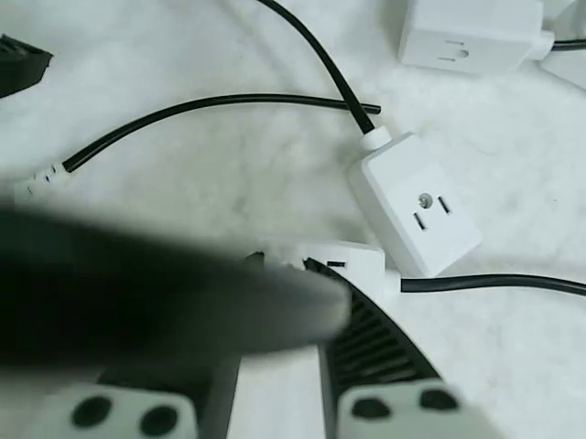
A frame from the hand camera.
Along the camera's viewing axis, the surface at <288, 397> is 15.7 centimeters out.
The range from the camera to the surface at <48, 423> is 6.8 centimeters.
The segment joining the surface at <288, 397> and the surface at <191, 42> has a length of 15.1 centimeters.
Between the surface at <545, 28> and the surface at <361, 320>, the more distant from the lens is the surface at <545, 28>.
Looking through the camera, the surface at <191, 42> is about 17.8 centimeters away.
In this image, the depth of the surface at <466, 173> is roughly 17.7 centimeters.
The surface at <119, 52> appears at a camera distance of 17.4 centimeters.
